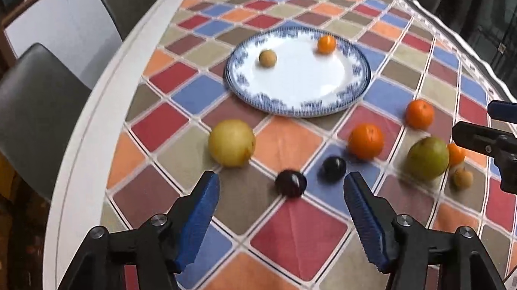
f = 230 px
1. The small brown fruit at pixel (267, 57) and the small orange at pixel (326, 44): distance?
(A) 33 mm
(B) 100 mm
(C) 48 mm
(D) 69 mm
(B) 100 mm
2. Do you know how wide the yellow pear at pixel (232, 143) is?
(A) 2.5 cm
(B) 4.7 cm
(B) 4.7 cm
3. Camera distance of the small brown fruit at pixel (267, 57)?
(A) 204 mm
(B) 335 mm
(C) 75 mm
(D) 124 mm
(B) 335 mm
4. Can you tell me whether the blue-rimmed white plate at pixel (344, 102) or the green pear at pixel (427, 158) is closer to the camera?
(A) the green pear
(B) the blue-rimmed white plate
(A) the green pear
